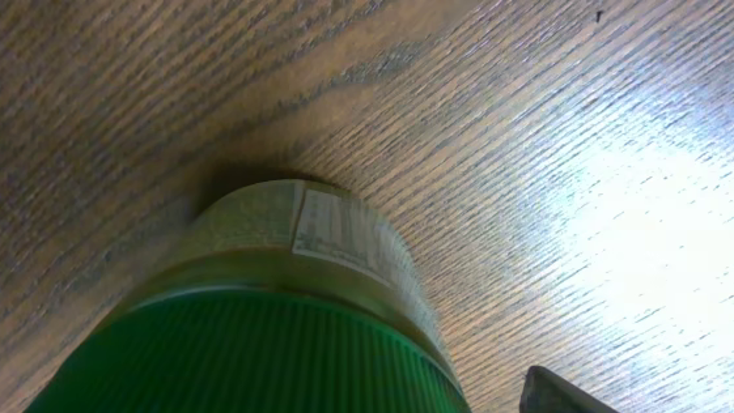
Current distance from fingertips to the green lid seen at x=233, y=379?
5.3 cm away.
